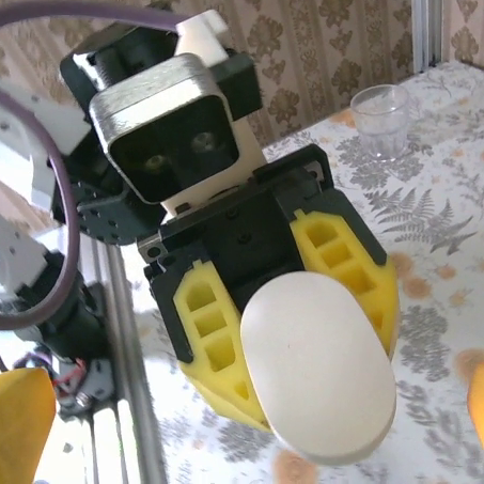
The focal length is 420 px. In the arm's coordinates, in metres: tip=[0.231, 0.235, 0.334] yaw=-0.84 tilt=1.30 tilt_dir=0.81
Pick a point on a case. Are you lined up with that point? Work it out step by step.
Case: at (317, 383)
Going straight down, the gripper lands at: (295, 441)
Error right in the image ≈ 0.009 m
Error up in the image ≈ 0.013 m
Image right, in the arm's axes = (cos(yaw), sin(yaw)) = (cos(-0.84), sin(-0.84)) = (0.667, -0.745)
Image up, in the arm's axes = (-sin(yaw), cos(yaw)) = (0.745, 0.667)
Move = error right × image right + error up × image up = 0.009 × (0.667, -0.745) + 0.013 × (0.745, 0.667) = (0.016, 0.002) m
Target = tip + move = (0.231, 0.235) + (0.016, 0.002) = (0.247, 0.237) m
Length of the move = √(0.016² + 0.002²) = 0.016 m
Lined up (within 0.02 m)? 0.016 < 0.02, so yes
